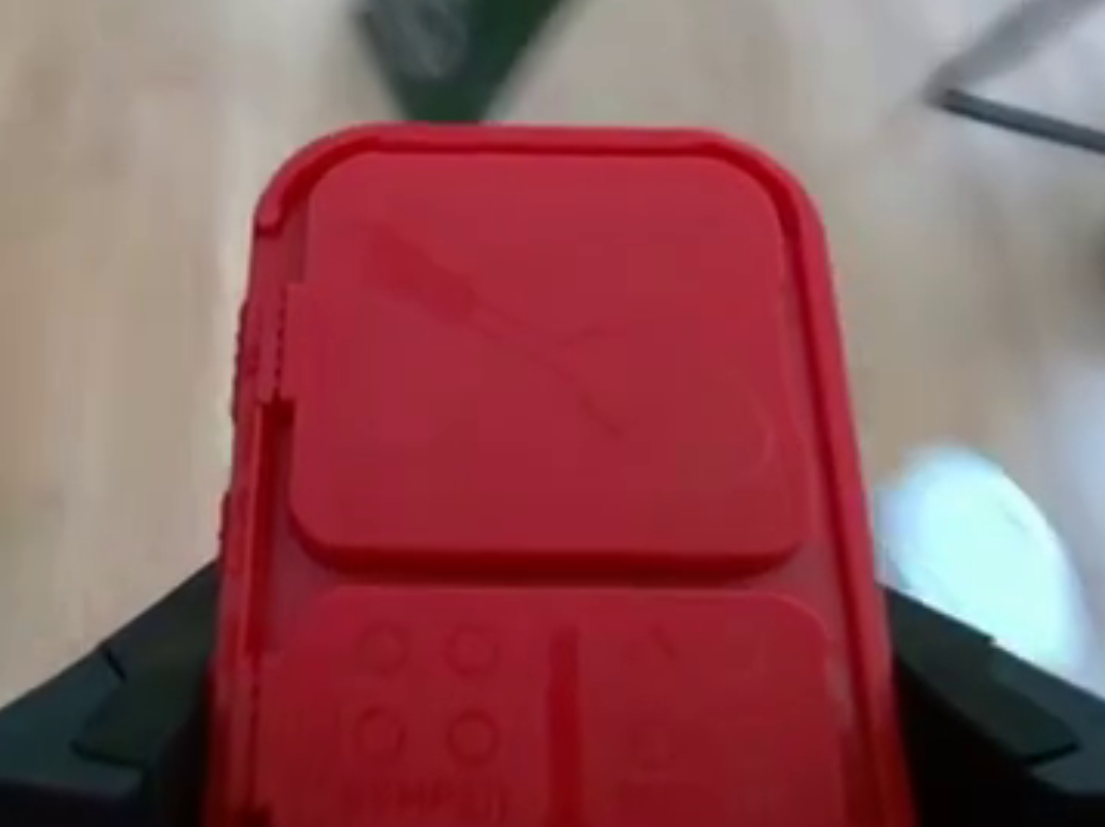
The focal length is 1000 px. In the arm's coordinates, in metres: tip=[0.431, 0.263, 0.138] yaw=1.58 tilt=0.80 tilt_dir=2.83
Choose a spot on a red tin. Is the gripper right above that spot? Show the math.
Red tin: at (547, 529)
Where the gripper would land: (520, 564)
Offset right in the picture ≈ -0.013 m (measured parallel to the ground, though from here the point appears right of the landing spot)
Offset up in the picture ≈ -0.006 m (measured parallel to the ground, though from here the point appears above the landing spot)
Picture right, in the arm's axes = (cos(yaw), sin(yaw)) = (cos(1.58), sin(1.58)) = (-0.009, 1.000)
Picture up, in the arm's axes = (-sin(yaw), cos(yaw)) = (-1.000, -0.009)
Move = offset right × picture right + offset up × picture up = -0.013 × (-0.009, 1.000) + (-0.006) × (-1.000, -0.009) = (0.006, -0.013) m
Target = tip + move = (0.431, 0.263) + (0.006, -0.013) = (0.437, 0.250) m
Length of the move = √(0.006² + (-0.013)²) = 0.014 m
Lined up (within 0.02 m)? 0.014 < 0.02, so yes
